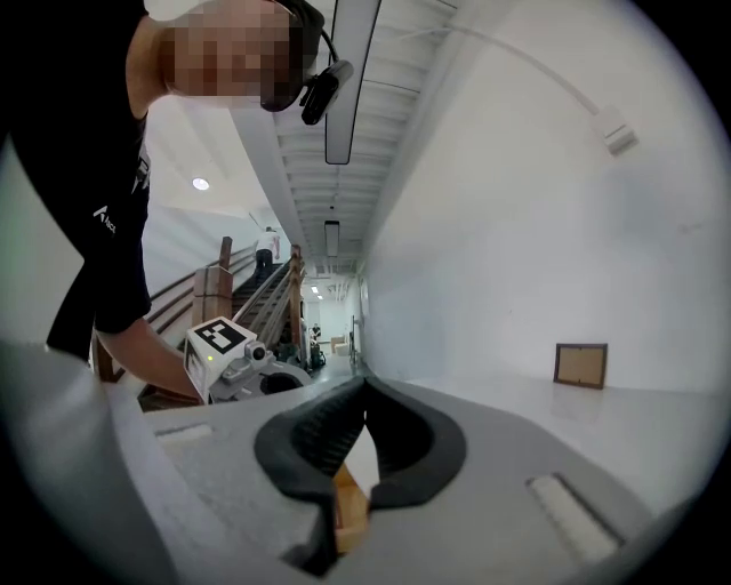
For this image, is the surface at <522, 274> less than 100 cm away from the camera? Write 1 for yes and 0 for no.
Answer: 1
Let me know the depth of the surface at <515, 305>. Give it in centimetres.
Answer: Around 51.0 cm
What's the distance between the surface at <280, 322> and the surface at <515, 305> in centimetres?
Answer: Around 275.8 cm
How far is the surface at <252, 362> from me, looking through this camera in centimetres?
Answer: Around 18.1 cm
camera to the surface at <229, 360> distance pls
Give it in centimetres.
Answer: Around 15.3 cm
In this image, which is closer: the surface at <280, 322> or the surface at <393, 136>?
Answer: The surface at <393, 136>
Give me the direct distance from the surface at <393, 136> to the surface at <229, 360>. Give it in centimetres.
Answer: Around 204.4 cm
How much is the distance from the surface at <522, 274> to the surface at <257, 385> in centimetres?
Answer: Around 76.4 cm
